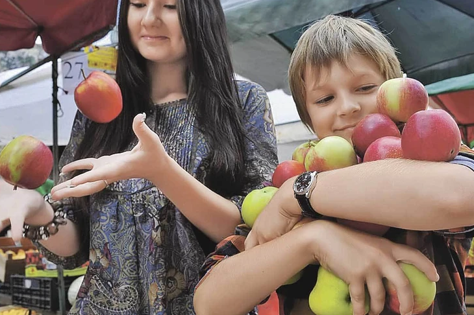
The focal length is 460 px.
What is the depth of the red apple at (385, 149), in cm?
79.2
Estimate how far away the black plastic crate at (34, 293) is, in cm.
309.6
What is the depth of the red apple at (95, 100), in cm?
127.9
